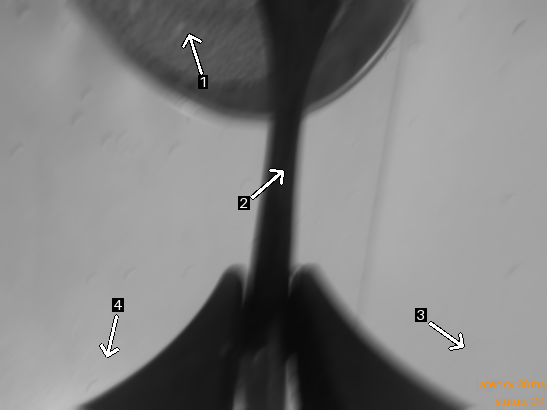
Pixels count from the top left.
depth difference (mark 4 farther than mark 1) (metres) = 0.091
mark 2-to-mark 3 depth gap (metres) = 0.218
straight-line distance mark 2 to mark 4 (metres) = 0.178
